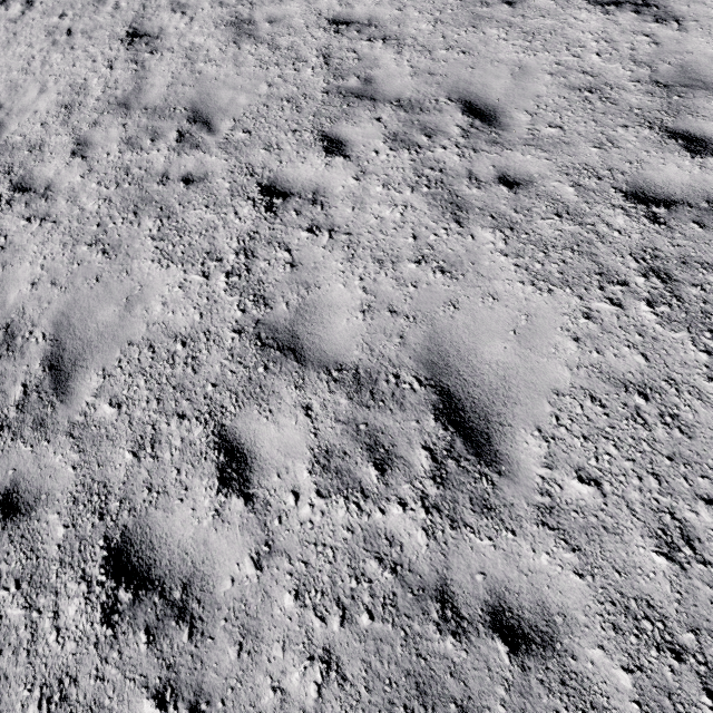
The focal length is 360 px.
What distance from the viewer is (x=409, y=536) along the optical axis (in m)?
2.59

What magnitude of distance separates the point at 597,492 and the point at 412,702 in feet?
5.96

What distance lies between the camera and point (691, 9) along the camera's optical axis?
5.03 meters

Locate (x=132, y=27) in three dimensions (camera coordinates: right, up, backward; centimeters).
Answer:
(-449, 658, -713)

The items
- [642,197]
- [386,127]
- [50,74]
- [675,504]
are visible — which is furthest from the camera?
[50,74]

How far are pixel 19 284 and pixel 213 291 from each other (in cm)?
263

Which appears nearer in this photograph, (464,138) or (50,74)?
(464,138)

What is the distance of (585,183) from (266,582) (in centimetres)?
488

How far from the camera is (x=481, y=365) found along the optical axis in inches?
121

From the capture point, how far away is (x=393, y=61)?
216 inches

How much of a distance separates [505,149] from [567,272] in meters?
1.91

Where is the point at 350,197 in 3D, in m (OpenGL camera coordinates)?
(-0.07, 1.89, -4.25)

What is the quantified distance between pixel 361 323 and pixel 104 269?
330 centimetres

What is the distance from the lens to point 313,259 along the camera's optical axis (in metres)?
3.91

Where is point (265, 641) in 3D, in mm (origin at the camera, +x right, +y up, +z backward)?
(-612, -1918, -2402)

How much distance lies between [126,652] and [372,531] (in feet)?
6.18

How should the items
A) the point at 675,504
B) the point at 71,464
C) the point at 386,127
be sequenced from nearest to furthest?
the point at 675,504 → the point at 71,464 → the point at 386,127

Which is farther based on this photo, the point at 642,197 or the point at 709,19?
the point at 709,19

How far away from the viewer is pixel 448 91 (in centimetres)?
496

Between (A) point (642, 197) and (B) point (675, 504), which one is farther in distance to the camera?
(A) point (642, 197)

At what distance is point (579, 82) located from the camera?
468 centimetres

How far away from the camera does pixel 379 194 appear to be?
4207mm

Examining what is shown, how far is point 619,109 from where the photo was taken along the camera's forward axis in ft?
14.2
